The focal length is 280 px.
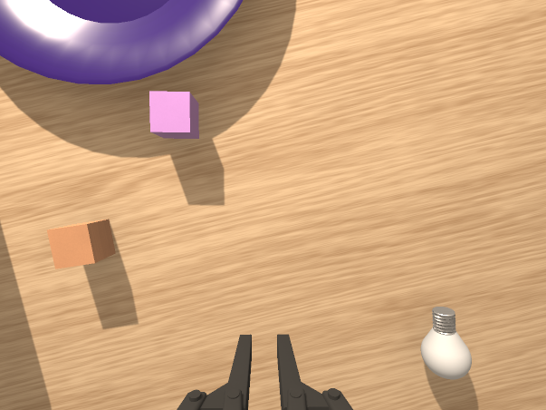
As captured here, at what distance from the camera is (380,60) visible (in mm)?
195

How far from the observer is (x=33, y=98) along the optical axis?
189mm

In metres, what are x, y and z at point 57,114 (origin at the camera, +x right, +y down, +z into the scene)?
(-0.147, -0.061, 0.190)

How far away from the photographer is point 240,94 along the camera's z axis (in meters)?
0.193

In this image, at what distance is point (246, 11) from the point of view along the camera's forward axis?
19.0cm

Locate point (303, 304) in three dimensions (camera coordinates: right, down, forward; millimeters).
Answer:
(23, 73, 206)

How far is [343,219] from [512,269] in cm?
13.2

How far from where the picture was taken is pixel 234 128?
7.68 inches

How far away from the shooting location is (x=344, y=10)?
19.2 cm

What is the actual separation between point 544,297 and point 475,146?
12.5 cm

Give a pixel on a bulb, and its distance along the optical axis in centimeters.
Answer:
(445,346), 18.7 centimeters

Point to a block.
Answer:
(174, 114)

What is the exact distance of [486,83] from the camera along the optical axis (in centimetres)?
19.9

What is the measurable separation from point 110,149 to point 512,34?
287mm

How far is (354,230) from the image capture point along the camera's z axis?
203 millimetres

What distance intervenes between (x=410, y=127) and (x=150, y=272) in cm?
21.1
